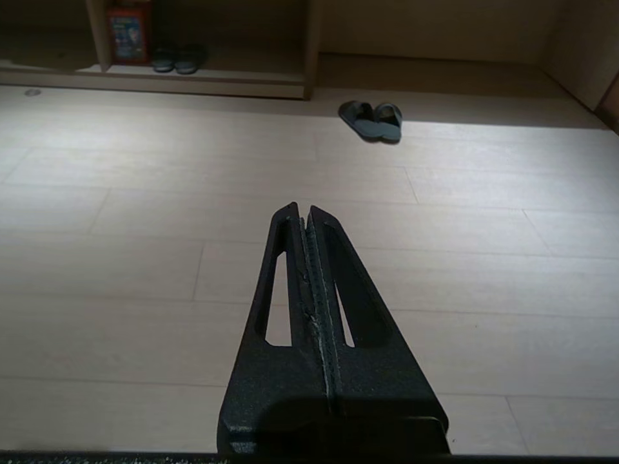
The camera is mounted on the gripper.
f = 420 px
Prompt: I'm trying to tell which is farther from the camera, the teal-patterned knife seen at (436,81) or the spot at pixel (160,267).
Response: This photo doesn't show any teal-patterned knife.

Prompt: I need to know which is nearer the camera, the spot at pixel (494,140) or the spot at pixel (614,432).
Response: the spot at pixel (614,432)

